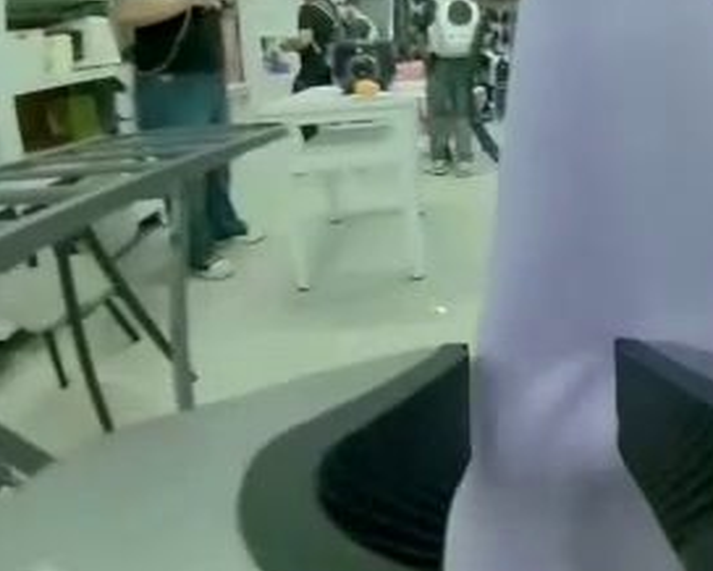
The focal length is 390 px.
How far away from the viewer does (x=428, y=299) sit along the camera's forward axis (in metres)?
1.645

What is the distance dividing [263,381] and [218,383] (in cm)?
15.8

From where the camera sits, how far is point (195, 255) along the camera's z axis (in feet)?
7.088

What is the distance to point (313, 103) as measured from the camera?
4.814 feet

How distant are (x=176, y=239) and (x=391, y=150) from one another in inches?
50.41

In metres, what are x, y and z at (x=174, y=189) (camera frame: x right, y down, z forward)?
(-0.187, -0.084, 0.415)

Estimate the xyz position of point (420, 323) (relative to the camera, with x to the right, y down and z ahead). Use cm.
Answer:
(23.1, 14.5, 154.0)

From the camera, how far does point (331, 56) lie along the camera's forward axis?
1565mm

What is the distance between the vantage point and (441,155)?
2987 millimetres

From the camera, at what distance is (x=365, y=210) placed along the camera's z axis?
247.1 cm

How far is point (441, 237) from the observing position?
2.064 metres

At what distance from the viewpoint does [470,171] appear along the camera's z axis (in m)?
2.879

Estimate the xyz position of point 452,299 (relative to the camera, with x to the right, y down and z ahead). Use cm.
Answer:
(37.1, 6.7, 161.3)

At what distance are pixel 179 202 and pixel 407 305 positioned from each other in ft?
4.209

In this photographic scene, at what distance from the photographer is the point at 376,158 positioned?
1.581m
